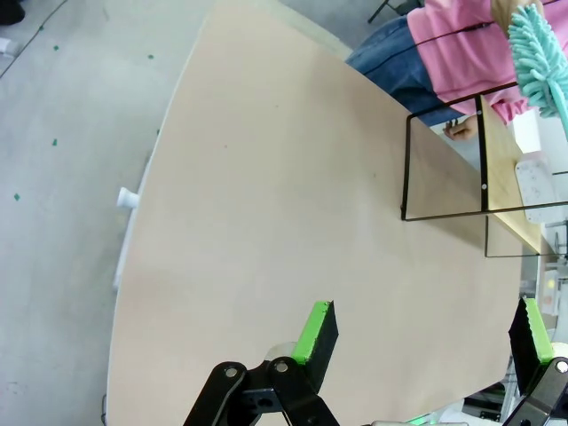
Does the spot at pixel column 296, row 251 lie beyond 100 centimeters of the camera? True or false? false
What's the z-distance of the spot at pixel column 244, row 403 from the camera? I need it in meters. 0.093 meters
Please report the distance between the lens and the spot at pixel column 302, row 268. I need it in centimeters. 44.2 centimeters
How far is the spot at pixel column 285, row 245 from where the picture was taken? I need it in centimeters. 42.7 centimeters
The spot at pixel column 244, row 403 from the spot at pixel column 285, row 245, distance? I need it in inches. 13.2 inches
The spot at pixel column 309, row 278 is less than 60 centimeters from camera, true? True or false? true
